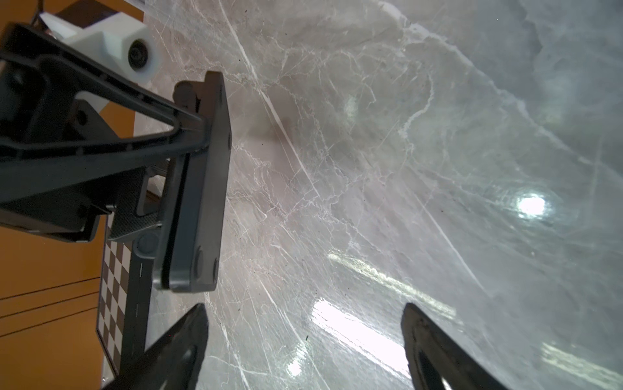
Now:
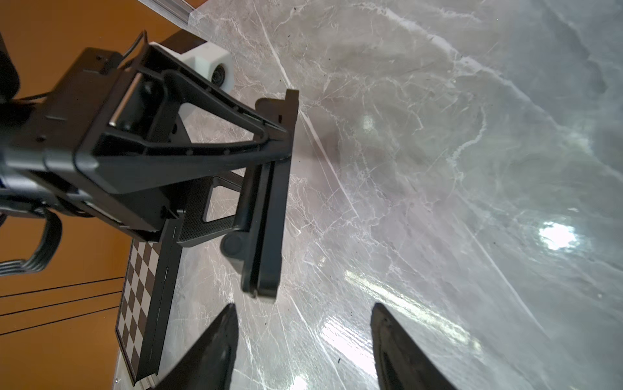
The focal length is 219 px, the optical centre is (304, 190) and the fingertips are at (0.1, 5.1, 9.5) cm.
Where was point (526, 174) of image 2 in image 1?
[470, 141]
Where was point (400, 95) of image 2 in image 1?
[354, 68]
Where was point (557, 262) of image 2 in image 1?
[497, 224]
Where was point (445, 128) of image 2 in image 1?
[396, 99]
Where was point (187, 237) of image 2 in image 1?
[119, 233]
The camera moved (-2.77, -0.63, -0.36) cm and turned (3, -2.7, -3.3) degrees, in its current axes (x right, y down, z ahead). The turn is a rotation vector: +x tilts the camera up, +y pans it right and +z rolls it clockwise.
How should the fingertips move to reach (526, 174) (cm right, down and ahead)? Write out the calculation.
In image 1: (470, 141)
Lens distortion: small
Without the rotation = (470, 141) rotated by (-3, 2.7, 3.3) degrees = (488, 161)
Disparity in x = 488 − 526 = -38 px
Pixels from centre = 488 − 304 = 184 px
Depth = (focal length × move right − pixels from centre × move ahead) ÷ disparity = (219 × (-2.77) − 184 × (-0.36)) ÷ (-38) = (-606.63 − (-66.24)) ÷ (-38) = -540.39 ÷ (-38) = 14.2 cm
Right of the camera ≈ 14.5 cm
Down from the camera ≈ -0.9 cm
From the fingertips = (right, down, depth) − fingertips = (14.5, -0.9, 14.2) − (0.1, 5.1, 9.5) = (14.4, -6.0, 4.7) cm
If I closed now, would that point be between the fingertips? no
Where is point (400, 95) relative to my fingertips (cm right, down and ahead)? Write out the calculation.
In image 1: (354, 68)
Lens distortion: small
Without the rotation = (354, 68) rotated by (-3, 2.7, 3.3) degrees = (370, 84)
Disparity in x = 370 − 400 = -30 px
Pixels from centre = 370 − 304 = 66 px
Depth = (focal length × move right − pixels from centre × move ahead) ÷ disparity = (219 × (-2.77) − 66 × (-0.36)) ÷ (-30) = (-606.63 − (-23.76)) ÷ (-30) = -582.87 ÷ (-30) = 19.4 cm
Right of the camera ≈ 8.6 cm
Down from the camera ≈ -7.8 cm
From the fingertips = (right, down, depth) − fingertips = (8.6, -7.8, 19.4) − (0.1, 5.1, 9.5) = (8.5, -12.9, 9.9) cm
If I closed now, would that point be between the fingertips? no
